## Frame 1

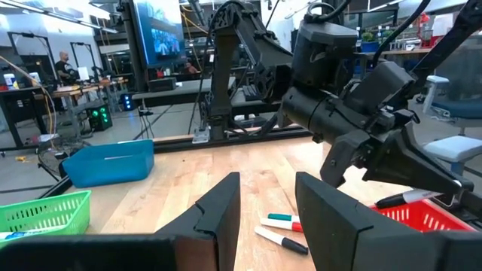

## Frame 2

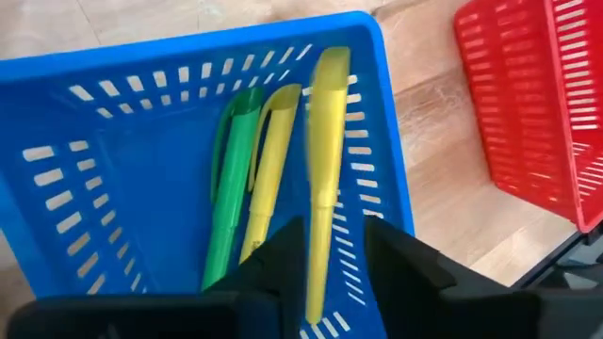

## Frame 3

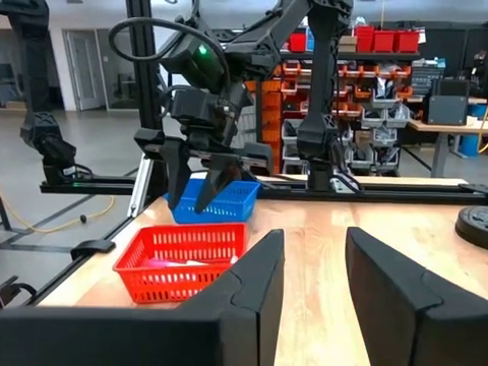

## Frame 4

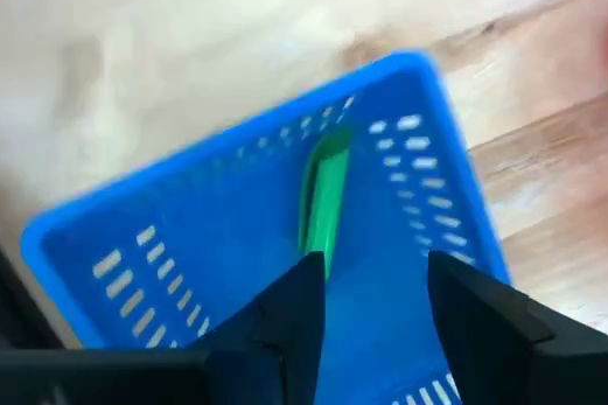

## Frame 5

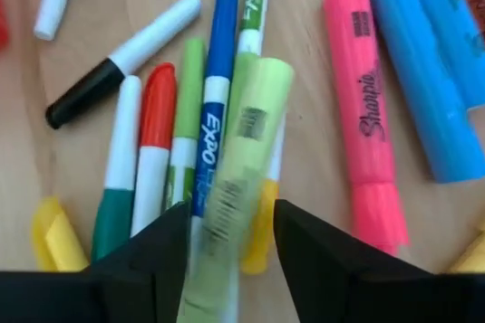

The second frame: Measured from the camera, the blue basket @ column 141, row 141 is 13.4 centimetres away.
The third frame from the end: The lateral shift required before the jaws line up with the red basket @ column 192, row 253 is 13.8 centimetres left.
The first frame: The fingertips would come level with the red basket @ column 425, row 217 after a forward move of 16.0 centimetres.
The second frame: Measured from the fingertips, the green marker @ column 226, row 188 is 5.5 centimetres away.
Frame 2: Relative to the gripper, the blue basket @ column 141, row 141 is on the left.
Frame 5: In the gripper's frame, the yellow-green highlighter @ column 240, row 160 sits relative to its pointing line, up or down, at 1.7 centimetres up.
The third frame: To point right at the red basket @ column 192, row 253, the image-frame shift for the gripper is down.
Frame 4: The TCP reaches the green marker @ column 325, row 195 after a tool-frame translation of 1.5 centimetres left, 0.5 centimetres up and 4.7 centimetres forward.
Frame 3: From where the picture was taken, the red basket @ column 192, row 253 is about 47.3 centimetres away.
